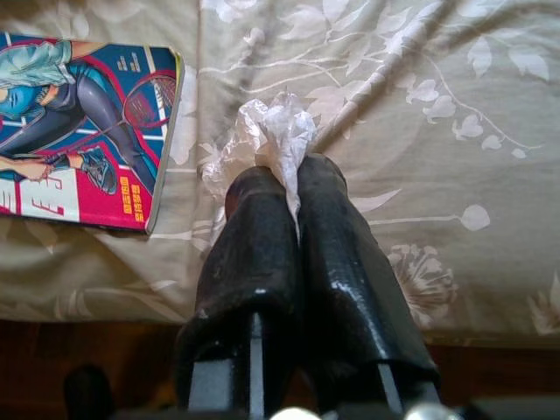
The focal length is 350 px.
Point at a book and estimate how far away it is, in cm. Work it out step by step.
Position in the image: (83, 131)
Edges: (75, 222), (92, 44)
Size in the image = sqrt((92 - 75)^2 + (222 - 44)^2) = 179 px
Physical size: about 13.0 cm
Depth = focal length * physical size / size in the image = 350 * 13.0 / 179 = 25.4 cm
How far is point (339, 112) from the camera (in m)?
0.261
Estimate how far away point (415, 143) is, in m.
0.261
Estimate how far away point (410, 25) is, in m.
0.277
